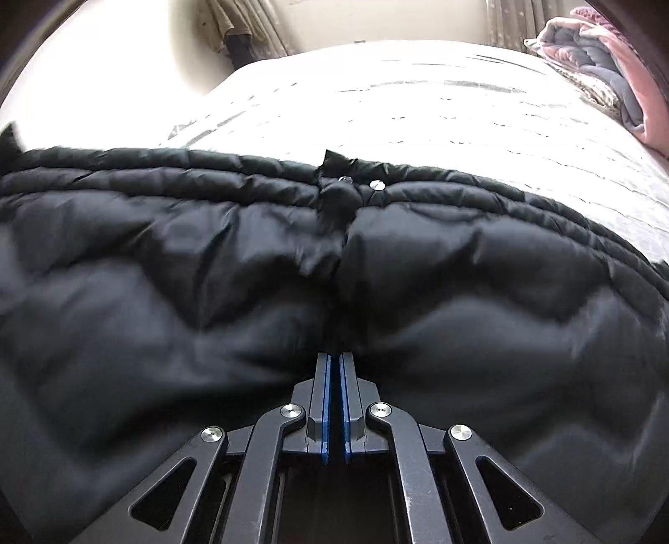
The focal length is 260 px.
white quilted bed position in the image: (418, 105)
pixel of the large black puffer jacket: (251, 293)
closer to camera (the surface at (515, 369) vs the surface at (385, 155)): the surface at (515, 369)
